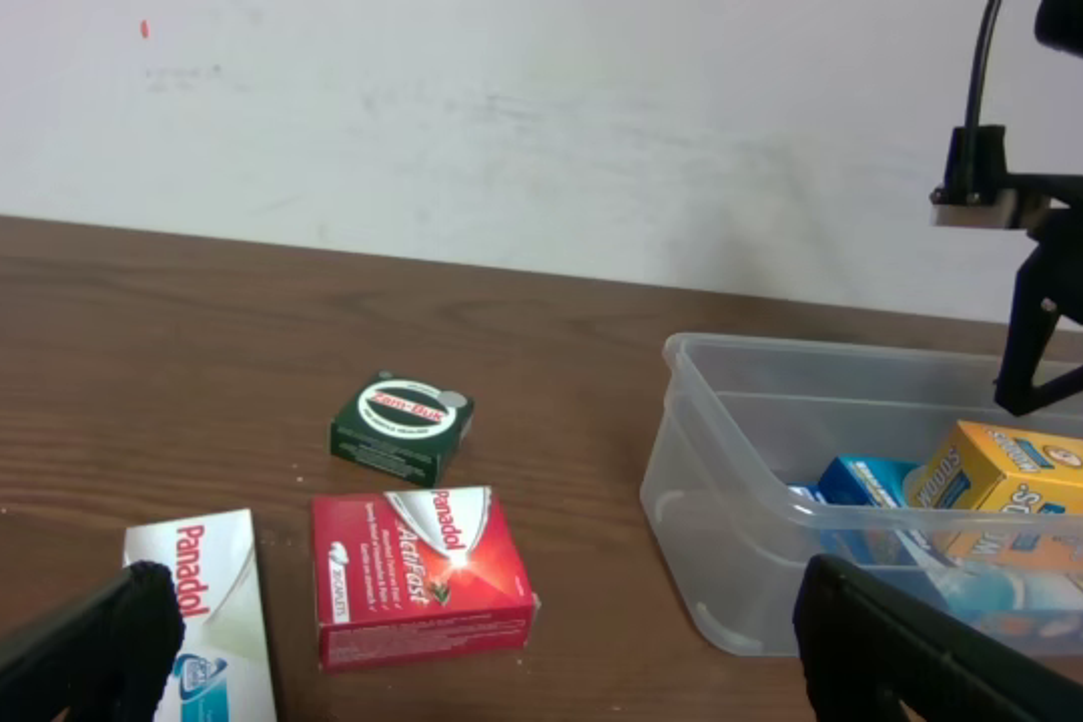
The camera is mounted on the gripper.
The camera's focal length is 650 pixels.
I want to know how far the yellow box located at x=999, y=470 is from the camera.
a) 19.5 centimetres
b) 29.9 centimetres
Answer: b
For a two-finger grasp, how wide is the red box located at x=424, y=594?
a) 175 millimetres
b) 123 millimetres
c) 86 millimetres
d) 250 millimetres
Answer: c
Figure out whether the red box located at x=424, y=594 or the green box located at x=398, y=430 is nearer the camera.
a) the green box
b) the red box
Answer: b
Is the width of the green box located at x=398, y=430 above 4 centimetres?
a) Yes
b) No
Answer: a
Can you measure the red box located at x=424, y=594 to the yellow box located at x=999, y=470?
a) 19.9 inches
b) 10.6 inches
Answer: b
